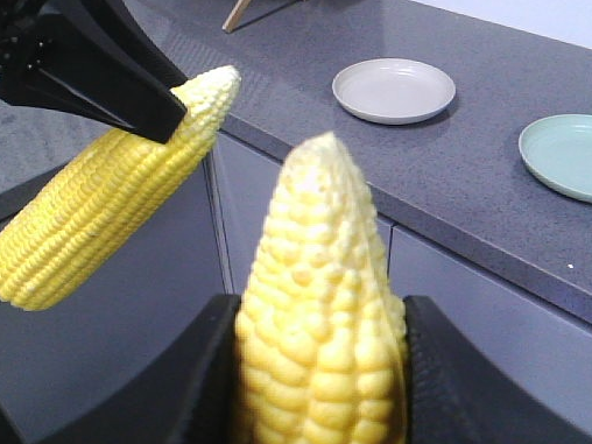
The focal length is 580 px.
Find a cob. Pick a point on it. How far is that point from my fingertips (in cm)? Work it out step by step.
Where the fingertips would meet: at (326, 338), depth ~ 12.0 cm
Cob: at (118, 182), depth ~ 30.2 cm
Forward = object depth - fingertip depth = 30.2 - 12.0 = 18.2 cm
Right of the fingertips ~ -10.8 cm
Down from the fingertips ~ -3.6 cm
Total distance = sqrt(forward**2 + right**2 + down**2) = sqrt(18.2**2 + (-10.8)**2 + (-3.6)**2) = 21.5 cm
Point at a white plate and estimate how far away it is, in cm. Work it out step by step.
Location: (382, 90)
Edges: (333, 91), (455, 91)
Apparent span = 455 - 333 = 122 px
Physical span ~ 20.2 cm
Depth = focal length * physical span / apparent span = 580 * 20.2 / 122 = 96.0 cm
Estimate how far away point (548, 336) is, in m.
0.718
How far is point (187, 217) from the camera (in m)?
1.097
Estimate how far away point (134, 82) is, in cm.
26.7
